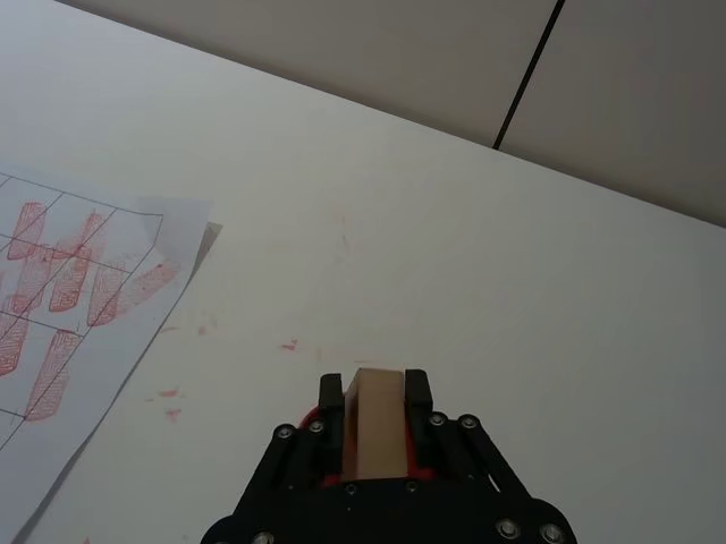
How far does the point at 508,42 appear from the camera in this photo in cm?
28.4

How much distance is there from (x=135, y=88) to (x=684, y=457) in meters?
0.398

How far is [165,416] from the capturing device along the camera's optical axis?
189 millimetres

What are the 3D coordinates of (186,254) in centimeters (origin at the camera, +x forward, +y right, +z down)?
(24.2, -9.5, -1.0)

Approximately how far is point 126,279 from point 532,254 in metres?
0.233

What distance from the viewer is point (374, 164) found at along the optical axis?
30.4cm

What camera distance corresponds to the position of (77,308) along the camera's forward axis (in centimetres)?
21.3

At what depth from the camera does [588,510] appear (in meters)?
0.189

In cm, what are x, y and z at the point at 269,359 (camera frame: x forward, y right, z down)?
(21.2, -4.4, 4.1)

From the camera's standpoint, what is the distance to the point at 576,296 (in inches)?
10.39

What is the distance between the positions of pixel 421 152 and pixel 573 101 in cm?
10.5

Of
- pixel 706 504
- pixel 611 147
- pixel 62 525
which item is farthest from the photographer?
pixel 611 147

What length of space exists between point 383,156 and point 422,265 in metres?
0.092

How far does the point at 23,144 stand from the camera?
27.1 centimetres

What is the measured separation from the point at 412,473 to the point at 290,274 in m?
0.133

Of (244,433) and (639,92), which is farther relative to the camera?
(639,92)

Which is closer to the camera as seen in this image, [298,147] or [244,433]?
[244,433]

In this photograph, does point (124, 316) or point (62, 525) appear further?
point (124, 316)

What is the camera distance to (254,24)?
336 mm

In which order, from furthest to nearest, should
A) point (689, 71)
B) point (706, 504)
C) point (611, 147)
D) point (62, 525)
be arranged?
1. point (611, 147)
2. point (689, 71)
3. point (706, 504)
4. point (62, 525)

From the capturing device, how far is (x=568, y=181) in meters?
0.319

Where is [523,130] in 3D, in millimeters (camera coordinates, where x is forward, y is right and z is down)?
(324, 118, -103)

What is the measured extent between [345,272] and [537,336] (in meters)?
0.111
